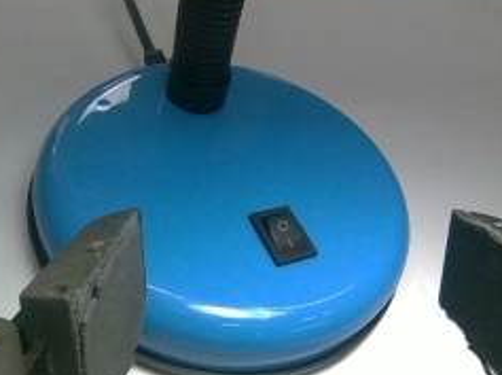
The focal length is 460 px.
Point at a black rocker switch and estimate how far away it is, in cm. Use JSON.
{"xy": [282, 238], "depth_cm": 14.7}
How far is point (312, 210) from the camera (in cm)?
15.9
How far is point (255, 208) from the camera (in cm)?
15.5
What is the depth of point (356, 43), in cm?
29.4
